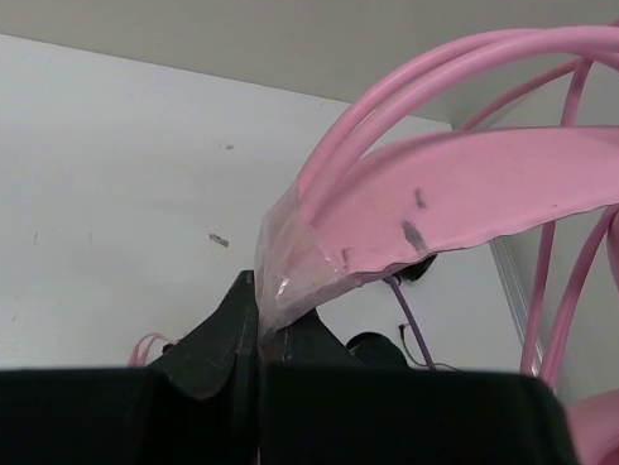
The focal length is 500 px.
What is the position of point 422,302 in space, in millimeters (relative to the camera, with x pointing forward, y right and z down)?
(843, 190, 118)

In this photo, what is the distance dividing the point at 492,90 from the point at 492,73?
0.185ft

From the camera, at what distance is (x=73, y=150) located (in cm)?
67.5

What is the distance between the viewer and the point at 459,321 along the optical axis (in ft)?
2.833

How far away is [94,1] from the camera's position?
2.212 feet

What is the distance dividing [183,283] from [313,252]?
59.5 centimetres

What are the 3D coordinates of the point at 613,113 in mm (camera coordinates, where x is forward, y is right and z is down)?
(883, 536, -211)

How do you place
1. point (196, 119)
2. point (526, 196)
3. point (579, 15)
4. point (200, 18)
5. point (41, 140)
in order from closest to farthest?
point (526, 196) → point (41, 140) → point (200, 18) → point (196, 119) → point (579, 15)

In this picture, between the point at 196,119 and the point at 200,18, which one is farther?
the point at 196,119

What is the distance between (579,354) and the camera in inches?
36.00

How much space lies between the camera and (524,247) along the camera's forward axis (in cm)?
102.5

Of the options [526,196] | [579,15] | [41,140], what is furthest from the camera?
[579,15]

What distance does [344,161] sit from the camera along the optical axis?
0.108 meters

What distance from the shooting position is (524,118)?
1.054 metres

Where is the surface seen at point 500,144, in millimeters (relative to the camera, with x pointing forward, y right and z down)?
(115, 44, -20)

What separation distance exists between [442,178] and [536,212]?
0.066ft

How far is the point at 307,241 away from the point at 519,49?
6.3cm

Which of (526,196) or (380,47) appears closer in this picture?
(526,196)

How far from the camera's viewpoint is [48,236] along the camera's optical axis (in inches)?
24.04

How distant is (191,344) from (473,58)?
8.5cm

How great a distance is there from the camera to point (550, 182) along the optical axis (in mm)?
108

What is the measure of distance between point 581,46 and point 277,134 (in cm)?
76.6

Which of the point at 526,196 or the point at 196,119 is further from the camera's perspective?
the point at 196,119
